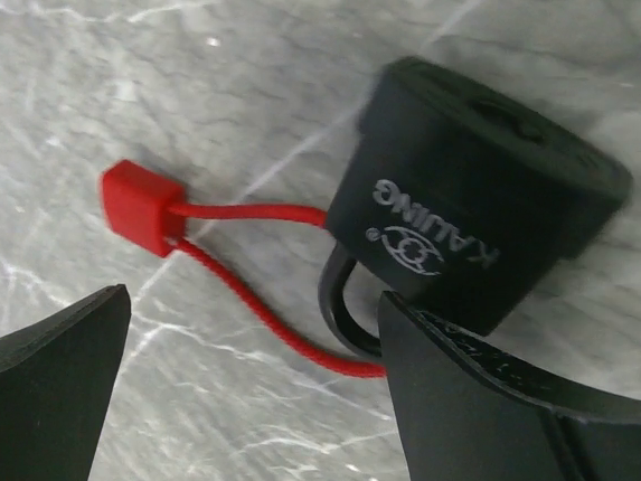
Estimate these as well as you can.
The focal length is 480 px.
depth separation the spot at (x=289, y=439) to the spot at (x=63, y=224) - 6 cm
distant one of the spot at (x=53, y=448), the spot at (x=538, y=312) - the spot at (x=538, y=312)
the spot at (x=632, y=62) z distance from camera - 11 cm
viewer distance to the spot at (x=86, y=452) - 11 cm
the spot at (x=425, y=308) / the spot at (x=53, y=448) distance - 9 cm
